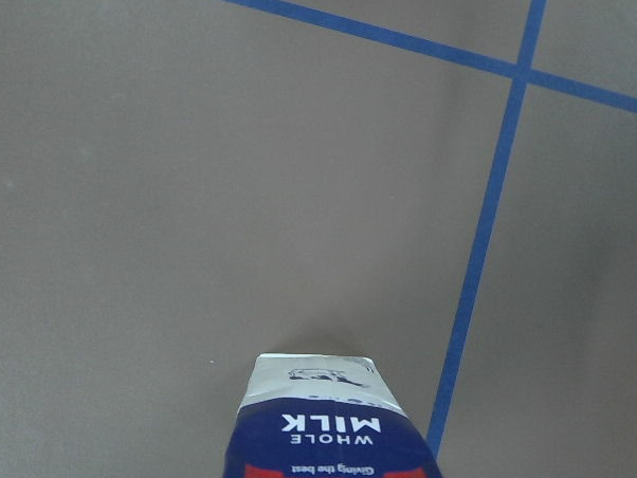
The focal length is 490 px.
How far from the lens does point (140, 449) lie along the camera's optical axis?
0.305 m

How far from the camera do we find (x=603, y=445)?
0.321 metres

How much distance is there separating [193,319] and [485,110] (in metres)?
0.233

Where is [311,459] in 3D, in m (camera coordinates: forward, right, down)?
(0.160, -0.002, 0.072)

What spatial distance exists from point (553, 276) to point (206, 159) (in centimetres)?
23.8

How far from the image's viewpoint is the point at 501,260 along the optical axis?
1.057ft

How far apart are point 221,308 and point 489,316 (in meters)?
0.173

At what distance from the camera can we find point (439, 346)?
318 mm

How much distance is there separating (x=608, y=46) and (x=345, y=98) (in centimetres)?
18.1

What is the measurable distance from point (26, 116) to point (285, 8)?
0.583ft

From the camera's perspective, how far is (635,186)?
0.328 meters

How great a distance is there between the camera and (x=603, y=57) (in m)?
0.330

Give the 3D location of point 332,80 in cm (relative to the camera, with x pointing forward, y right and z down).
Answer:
(32.0, 0.9, -10.3)

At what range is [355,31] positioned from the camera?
12.70 inches

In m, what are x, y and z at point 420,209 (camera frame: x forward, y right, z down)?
(0.320, 0.066, -0.019)

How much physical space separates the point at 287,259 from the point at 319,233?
0.027m

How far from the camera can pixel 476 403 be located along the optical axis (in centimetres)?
31.8

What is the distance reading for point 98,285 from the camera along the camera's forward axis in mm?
307
